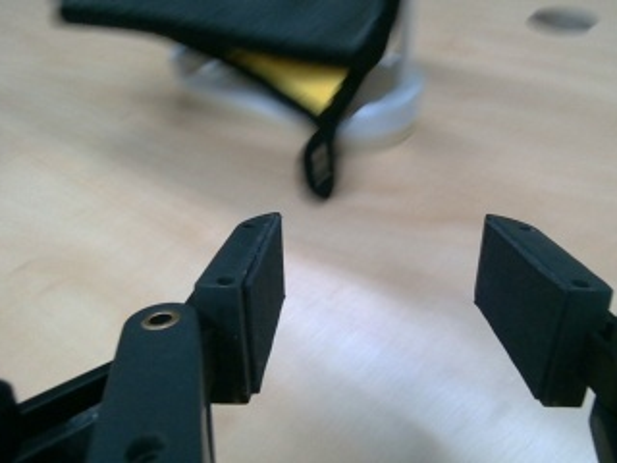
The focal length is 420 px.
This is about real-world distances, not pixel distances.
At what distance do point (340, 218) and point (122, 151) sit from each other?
14.1 cm

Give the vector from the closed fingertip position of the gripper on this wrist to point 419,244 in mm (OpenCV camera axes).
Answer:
(29, -1, 69)

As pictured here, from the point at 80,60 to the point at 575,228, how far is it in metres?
0.367

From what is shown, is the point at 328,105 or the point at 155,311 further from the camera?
the point at 328,105

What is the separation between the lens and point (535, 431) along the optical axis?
123 mm

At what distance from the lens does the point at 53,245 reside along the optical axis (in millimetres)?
206

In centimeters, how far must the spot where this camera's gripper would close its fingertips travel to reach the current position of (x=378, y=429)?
6.0

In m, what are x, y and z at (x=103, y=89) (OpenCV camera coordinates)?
(-0.144, -0.100, 0.308)

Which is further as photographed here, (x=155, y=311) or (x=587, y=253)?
(x=587, y=253)

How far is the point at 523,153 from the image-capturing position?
0.701ft

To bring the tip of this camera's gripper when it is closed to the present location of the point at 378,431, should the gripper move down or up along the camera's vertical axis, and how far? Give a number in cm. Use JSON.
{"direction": "down", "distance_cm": 5.7}

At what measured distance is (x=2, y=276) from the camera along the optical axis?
0.643ft

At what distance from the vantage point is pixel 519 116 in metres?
0.236

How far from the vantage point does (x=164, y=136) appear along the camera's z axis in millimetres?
259

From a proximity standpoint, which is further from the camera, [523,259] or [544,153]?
[544,153]

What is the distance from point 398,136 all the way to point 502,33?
17.0 cm

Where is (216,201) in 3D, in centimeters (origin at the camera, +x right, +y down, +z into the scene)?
(-4.5, -1.5, 21.4)

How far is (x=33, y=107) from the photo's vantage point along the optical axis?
30.0 cm

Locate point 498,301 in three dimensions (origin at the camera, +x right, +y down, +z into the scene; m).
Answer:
(0.042, 0.016, 0.090)

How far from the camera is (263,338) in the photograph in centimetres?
8.2

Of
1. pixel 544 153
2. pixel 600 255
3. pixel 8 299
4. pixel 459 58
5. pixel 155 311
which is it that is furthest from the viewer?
pixel 459 58

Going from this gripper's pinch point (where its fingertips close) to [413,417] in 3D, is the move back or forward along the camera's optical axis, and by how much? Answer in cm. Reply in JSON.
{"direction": "forward", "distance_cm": 2.0}

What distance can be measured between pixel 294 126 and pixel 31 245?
0.470 ft

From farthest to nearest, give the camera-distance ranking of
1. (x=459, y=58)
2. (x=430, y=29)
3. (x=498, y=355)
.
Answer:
(x=430, y=29), (x=459, y=58), (x=498, y=355)

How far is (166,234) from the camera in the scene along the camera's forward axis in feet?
0.662

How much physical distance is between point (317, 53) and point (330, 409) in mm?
153

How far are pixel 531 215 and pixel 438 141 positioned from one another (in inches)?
2.67
